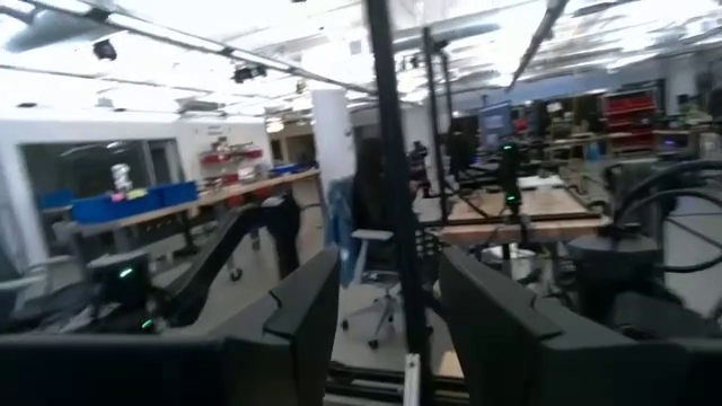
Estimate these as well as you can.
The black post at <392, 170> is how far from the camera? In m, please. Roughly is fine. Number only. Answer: 0.61
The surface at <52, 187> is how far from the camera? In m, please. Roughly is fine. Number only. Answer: 3.82
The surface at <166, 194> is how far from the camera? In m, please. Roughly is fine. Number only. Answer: 3.32
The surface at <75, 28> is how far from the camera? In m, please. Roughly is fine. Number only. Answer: 3.12
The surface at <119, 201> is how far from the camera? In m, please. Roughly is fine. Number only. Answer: 2.99
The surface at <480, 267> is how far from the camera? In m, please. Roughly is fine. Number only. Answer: 0.09
